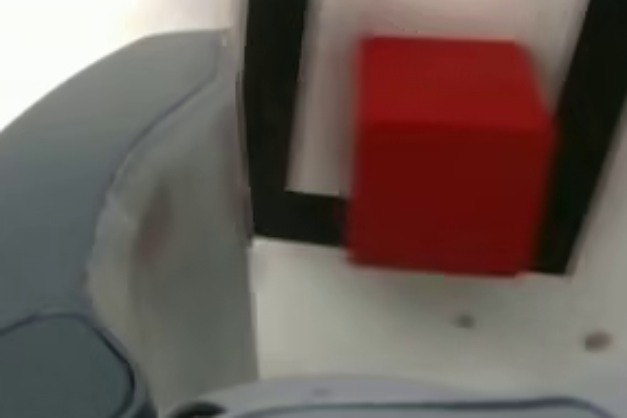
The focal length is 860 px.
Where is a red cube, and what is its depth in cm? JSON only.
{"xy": [456, 133], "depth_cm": 17.5}
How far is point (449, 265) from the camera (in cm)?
19.2
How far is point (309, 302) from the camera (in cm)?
25.4
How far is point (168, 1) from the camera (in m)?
0.209
